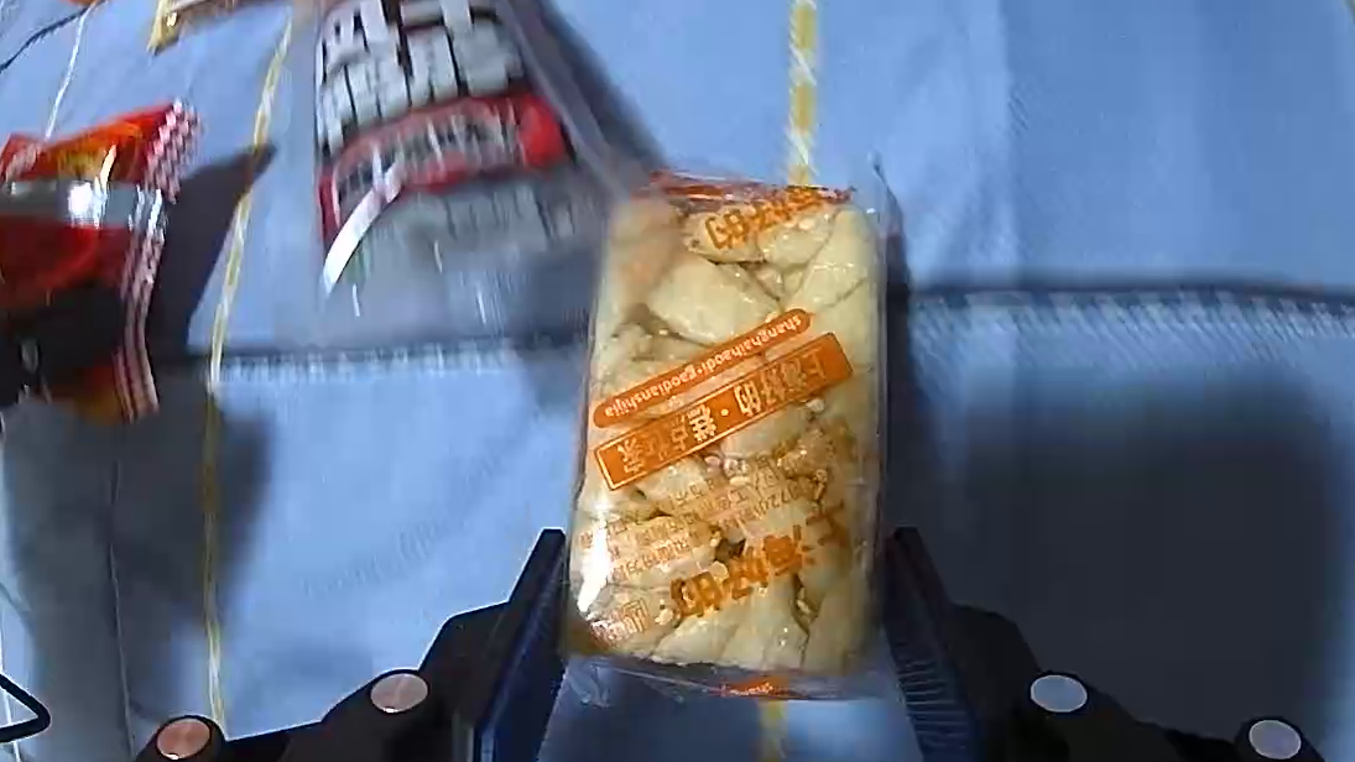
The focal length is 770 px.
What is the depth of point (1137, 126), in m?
0.145
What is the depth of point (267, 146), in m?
0.186
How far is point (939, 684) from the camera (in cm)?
8.5
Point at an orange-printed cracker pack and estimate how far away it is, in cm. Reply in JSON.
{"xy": [725, 518], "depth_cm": 10.7}
